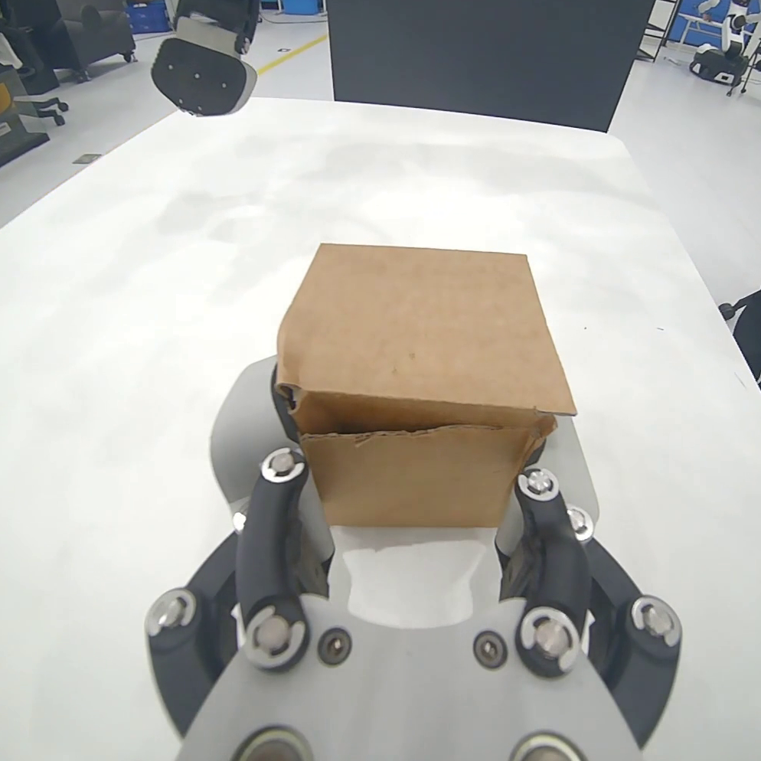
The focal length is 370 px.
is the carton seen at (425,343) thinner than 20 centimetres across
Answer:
Yes.
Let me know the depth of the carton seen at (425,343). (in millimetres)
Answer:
107 millimetres.
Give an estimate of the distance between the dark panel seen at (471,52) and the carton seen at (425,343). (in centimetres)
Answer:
109.0 centimetres.
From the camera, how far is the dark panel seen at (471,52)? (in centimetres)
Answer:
83.4 centimetres.
